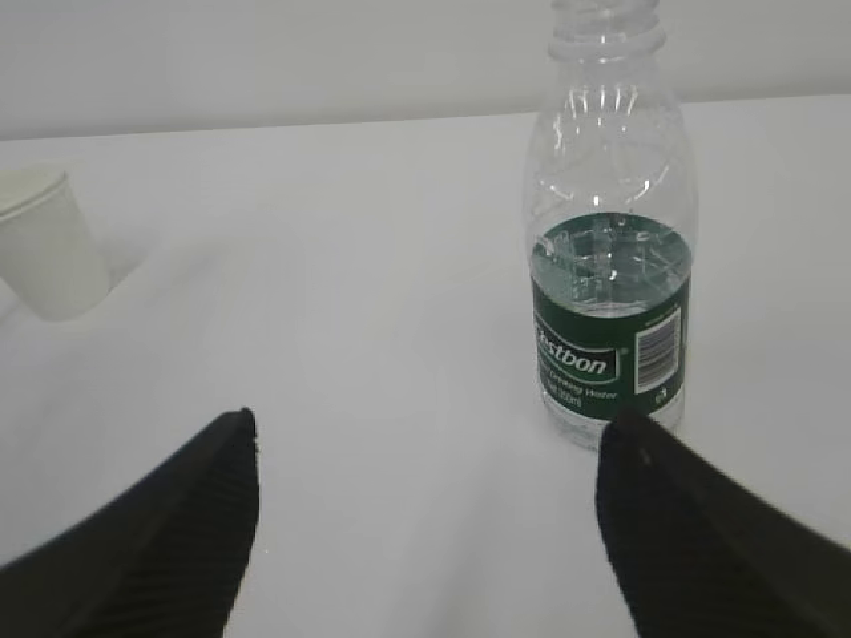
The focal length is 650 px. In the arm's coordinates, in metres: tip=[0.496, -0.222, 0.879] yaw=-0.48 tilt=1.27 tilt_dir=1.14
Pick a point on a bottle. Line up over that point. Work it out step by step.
Bottle: at (612, 306)
Going straight down, the gripper lands: below the picture
Error right in the picture ≈ 0.058 m
Error up in the picture ≈ 0.090 m
Picture right, in the arm's axes = (cos(yaw), sin(yaw)) = (cos(-0.48), sin(-0.48)) = (0.887, -0.462)
Picture up, in the arm's axes = (-sin(yaw), cos(yaw)) = (0.462, 0.887)
Move = error right * picture right + error up * picture up = 0.058 * (0.887, -0.462) + 0.090 * (0.462, 0.887) = (0.093, 0.053) m
New position = tip + move = (0.496, -0.222) + (0.093, 0.053) = (0.589, -0.169) m
Length of the move = sqrt(0.093^2 + 0.053^2) = 0.107 m
Already lined up (within 0.02 m)? 0.107 >= 0.02, so no
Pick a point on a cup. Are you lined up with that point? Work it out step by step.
Cup: at (47, 247)
Going straight down, the gripper lands: below the picture
Error right in the picture ≈ -0.237 m
Error up in the picture ≈ 0.242 m
Picture right, in the arm's axes = (cos(yaw), sin(yaw)) = (cos(-0.48), sin(-0.48)) = (0.887, -0.462)
Picture up, in the arm's axes = (-sin(yaw), cos(yaw)) = (0.462, 0.887)
Move = error right * picture right + error up * picture up = -0.237 * (0.887, -0.462) + 0.242 * (0.462, 0.887) = (-0.098, 0.324) m
New position = tip + move = (0.496, -0.222) + (-0.098, 0.324) = (0.398, 0.102) m
Length of the move = sqrt((-0.098)^2 + 0.324^2) = 0.338 m
Lined up (within 0.02 m)? 0.338 >= 0.02, so no
